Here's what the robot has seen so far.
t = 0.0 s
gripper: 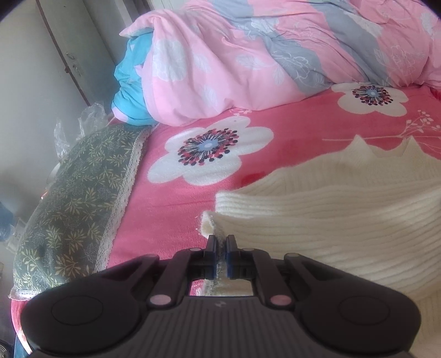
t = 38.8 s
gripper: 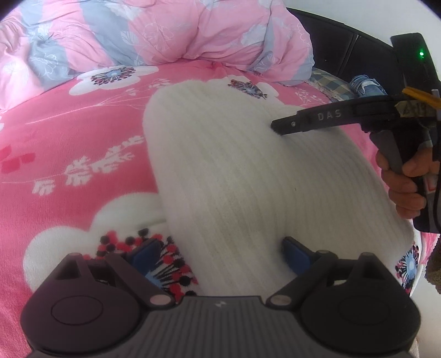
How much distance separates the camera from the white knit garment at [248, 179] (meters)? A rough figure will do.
0.15 m.
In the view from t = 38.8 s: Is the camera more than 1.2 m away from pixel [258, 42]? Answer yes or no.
No.
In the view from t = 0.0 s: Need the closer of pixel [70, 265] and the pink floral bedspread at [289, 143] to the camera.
Pixel [70, 265].
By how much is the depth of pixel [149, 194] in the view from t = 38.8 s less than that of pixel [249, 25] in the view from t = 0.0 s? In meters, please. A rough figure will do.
0.26 m.
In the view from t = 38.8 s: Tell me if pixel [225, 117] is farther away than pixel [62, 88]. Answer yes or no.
No.
